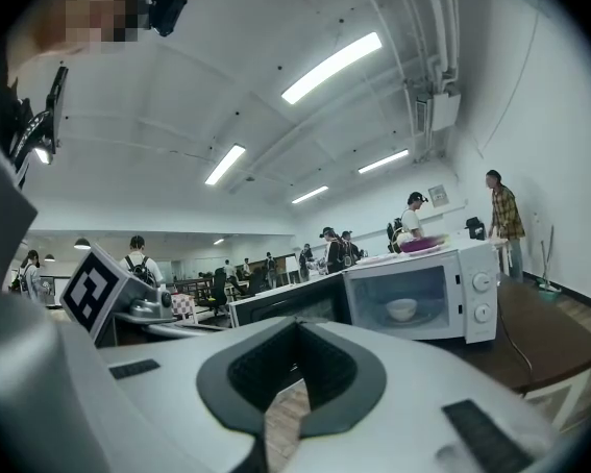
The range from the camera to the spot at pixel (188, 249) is 159.6 in.
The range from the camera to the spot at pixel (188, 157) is 110.7 in.
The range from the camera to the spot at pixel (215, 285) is 127.3 in.
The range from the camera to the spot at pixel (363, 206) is 176.9 in.
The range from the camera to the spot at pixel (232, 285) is 133.5 in.
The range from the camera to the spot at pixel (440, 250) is 12.7 in.
